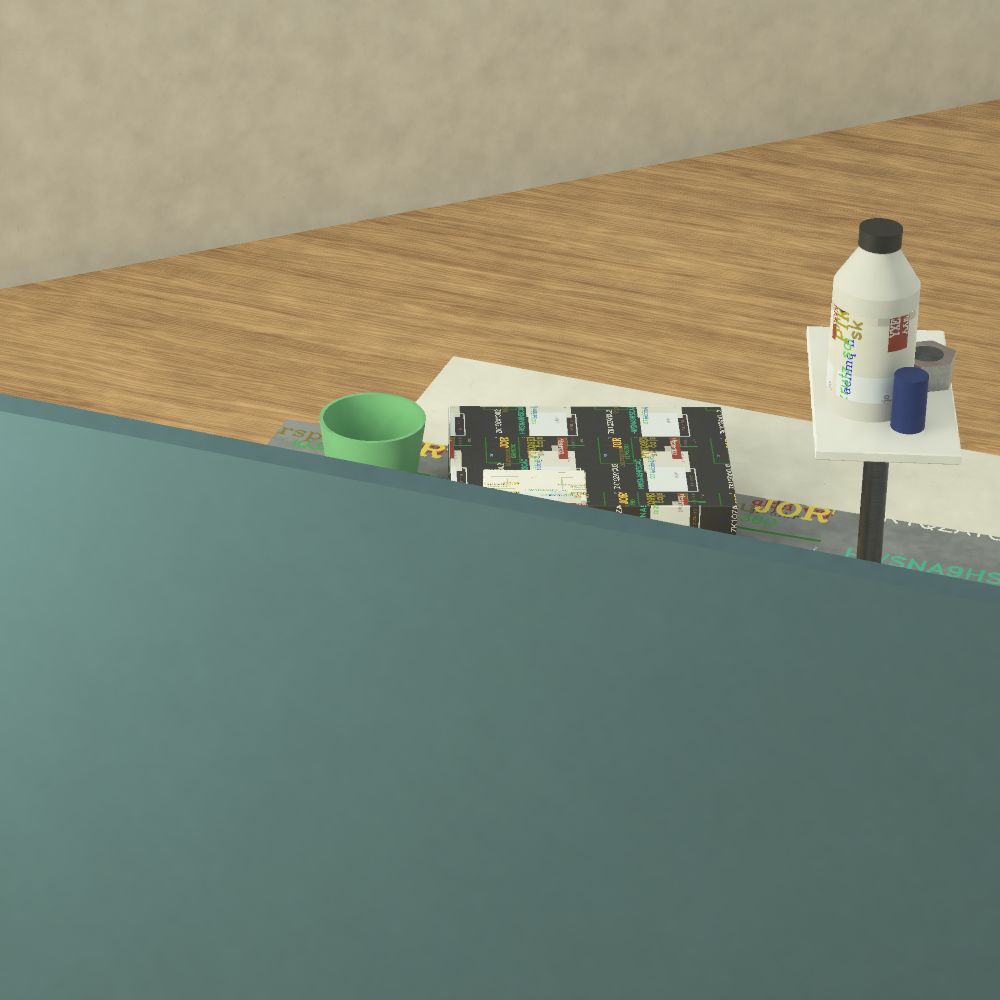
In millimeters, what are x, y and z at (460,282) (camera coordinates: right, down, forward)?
(-57, -313, 5331)

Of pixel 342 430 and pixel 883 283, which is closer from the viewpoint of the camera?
pixel 883 283

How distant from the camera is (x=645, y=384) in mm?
5067

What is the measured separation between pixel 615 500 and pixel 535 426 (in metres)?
0.132

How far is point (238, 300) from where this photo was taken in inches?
207.40

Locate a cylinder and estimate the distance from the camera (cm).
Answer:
(909, 400), 255.7 cm

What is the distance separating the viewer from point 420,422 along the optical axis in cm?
287.7

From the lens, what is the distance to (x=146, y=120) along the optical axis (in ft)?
17.281

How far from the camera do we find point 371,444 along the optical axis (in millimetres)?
2834

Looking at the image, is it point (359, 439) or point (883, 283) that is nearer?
point (883, 283)

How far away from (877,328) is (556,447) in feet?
1.388

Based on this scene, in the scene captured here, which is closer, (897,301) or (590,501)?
(897,301)

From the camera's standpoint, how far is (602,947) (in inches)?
87.33

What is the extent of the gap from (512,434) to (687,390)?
2148mm

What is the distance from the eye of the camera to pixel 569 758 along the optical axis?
216.2 centimetres

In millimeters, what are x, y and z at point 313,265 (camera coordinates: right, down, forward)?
(-270, -340, 5371)

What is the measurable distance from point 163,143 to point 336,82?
0.900ft

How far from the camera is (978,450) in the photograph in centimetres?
491.9
